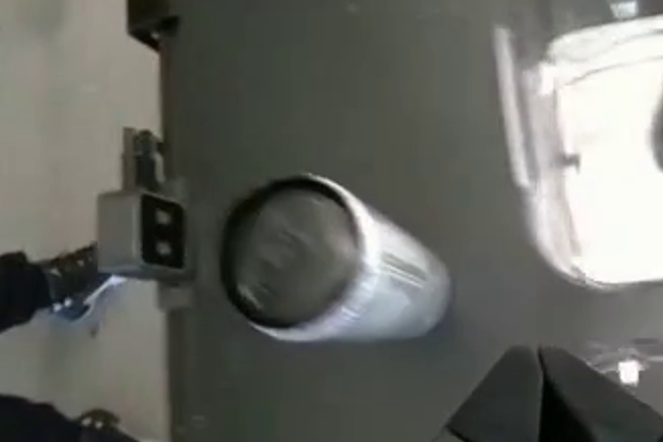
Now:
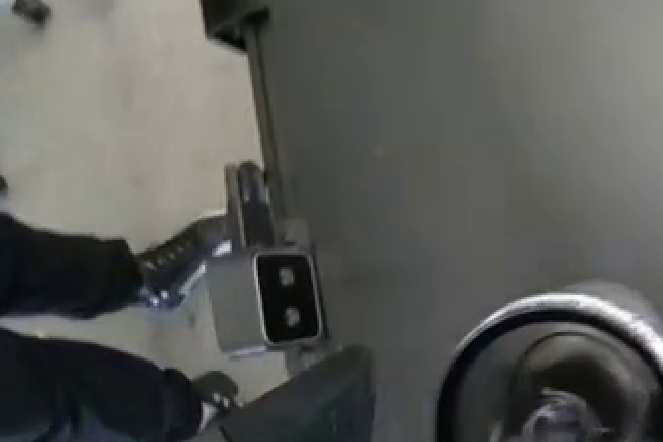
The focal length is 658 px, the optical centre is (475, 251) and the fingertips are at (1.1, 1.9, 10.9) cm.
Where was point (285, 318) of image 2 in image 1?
[158, 248]
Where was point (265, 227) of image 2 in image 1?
[151, 176]
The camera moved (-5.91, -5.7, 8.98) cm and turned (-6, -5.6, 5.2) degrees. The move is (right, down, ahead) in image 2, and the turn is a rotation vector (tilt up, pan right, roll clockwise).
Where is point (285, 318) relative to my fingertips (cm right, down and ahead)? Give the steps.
In image 1: (158, 248)
Lens distortion: small
With the camera's turn undone = (158, 248) rotated by (6, 5.6, -5.2) degrees = (231, 205)
Parallax in y = 205 − 318 = -113 px
Pixels from centre = 205 − 251 = -46 px
Depth = (focal length × move down − pixels from centre × move ahead) / parallax = (658 × (-5.7) − (-46) × 8.98) / (-113) = (-3750.6 − (-413.08)) / (-113) = -3337.52 / (-113) = 29.5 cm
Right of the camera = (x − centre x) × depth / focal length = (285 − 475) × 29.5 / 658 = -8.5 cm
Down from the camera = (y − centre y) × depth / focal length = (318 − 251) × 29.5 / 658 = 3.0 cm
Offset = (right, down, depth) − fingertips = (-8.5, 3.0, 29.5) − (1.1, 1.9, 10.9) = (-9.6, 1.1, 18.6) cm
If I closed now, would that point be between the fingertips? no
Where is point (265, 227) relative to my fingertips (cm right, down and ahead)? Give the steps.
In image 1: (151, 176)
Lens distortion: small
With the camera's turn undone = (151, 176) rotated by (6, 5.6, -5.2) degrees = (215, 136)
Parallax in y = 136 − 227 = -91 px
Pixels from centre = 136 − 251 = -115 px
Depth = (focal length × move down − pixels from centre × move ahead) / parallax = (658 × (-5.7) − (-115) × 8.98) / (-91) = (-3750.6 − (-1032.7)) / (-91) = -2717.9 / (-91) = 29.9 cm
Right of the camera = (x − centre x) × depth / focal length = (265 − 475) × 29.9 / 658 = -9.5 cm
Down from the camera = (y − centre y) × depth / focal length = (227 − 251) × 29.9 / 658 = -1.1 cm
Offset = (right, down, depth) − fingertips = (-9.5, -1.1, 29.9) − (1.1, 1.9, 10.9) = (-10.6, -3.0, 19.0) cm
If I closed now, would that point be between the fingertips? no
